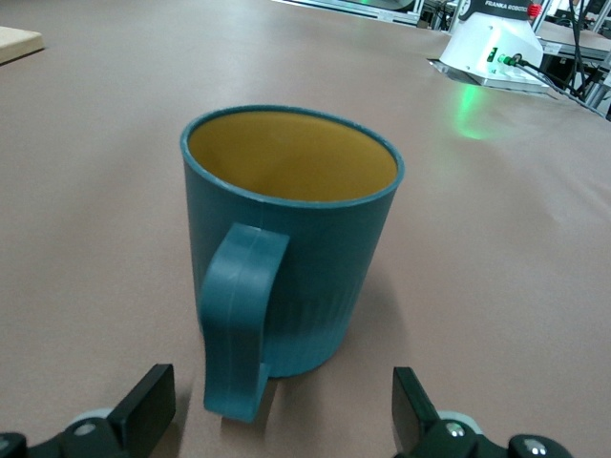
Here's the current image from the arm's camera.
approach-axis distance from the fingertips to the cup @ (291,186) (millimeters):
24
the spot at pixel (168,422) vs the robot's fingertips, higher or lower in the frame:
lower
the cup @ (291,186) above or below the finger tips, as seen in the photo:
above
